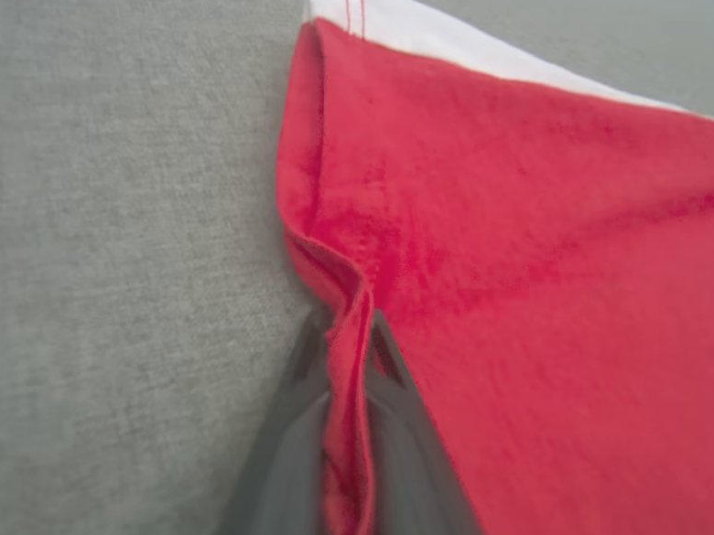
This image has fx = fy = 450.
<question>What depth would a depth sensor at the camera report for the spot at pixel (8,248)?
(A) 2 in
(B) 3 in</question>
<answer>(B) 3 in</answer>
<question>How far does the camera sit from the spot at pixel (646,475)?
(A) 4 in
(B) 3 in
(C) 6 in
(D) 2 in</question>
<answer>(A) 4 in</answer>
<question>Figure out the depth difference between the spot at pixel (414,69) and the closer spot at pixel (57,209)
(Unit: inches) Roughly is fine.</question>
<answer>2 in</answer>
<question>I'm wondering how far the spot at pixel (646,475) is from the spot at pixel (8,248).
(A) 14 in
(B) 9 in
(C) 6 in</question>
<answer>(C) 6 in</answer>
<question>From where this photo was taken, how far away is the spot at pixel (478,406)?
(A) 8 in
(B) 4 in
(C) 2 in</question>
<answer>(B) 4 in</answer>
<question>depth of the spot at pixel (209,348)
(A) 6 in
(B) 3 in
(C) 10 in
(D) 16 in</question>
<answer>(B) 3 in</answer>
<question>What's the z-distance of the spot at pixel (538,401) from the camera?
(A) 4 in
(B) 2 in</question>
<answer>(A) 4 in</answer>
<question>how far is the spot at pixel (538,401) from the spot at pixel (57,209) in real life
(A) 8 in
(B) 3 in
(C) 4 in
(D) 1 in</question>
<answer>(C) 4 in</answer>
